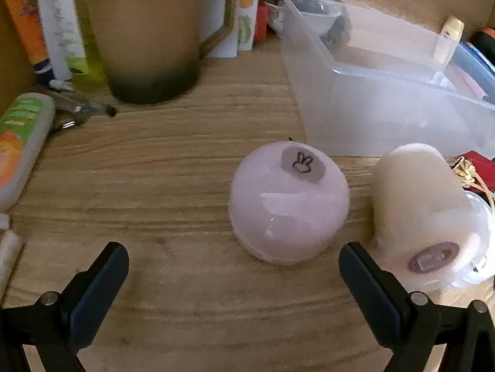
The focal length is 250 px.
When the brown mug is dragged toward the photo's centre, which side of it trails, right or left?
left
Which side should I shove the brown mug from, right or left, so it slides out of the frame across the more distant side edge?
left
